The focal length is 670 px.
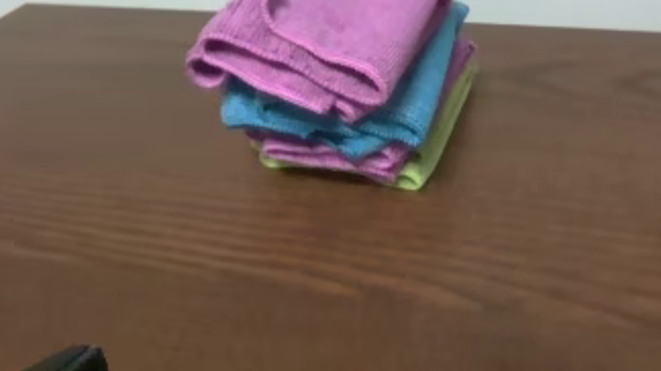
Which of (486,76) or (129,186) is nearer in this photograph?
(129,186)

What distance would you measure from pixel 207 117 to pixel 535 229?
26.1cm

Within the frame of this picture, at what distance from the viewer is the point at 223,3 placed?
729 mm

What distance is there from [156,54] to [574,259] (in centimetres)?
42.1

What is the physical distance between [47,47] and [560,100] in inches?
18.43

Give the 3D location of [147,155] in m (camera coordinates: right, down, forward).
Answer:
(-0.123, -0.021, 0.473)

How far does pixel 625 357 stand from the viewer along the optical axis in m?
0.291

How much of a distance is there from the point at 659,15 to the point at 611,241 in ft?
1.095

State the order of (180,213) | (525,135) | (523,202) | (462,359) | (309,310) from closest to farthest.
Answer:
(462,359) < (309,310) < (523,202) < (180,213) < (525,135)

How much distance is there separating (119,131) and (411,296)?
27.1 centimetres

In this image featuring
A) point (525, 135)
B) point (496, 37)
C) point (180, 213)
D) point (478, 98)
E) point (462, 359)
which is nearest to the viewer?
point (462, 359)

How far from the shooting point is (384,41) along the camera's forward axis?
0.347 meters

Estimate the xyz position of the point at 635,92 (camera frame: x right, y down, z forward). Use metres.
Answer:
(0.233, -0.070, 0.479)

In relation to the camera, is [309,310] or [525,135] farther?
[525,135]

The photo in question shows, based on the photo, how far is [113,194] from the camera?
1.436ft

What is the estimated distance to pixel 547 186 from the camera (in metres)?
0.397

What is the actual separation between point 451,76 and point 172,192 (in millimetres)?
195

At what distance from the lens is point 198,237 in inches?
15.52

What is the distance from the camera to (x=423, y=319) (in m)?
0.325

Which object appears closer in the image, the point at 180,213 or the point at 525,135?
the point at 180,213

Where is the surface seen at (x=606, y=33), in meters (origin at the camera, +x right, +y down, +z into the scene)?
(0.249, -0.137, 0.566)

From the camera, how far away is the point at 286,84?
348mm

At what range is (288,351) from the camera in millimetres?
320
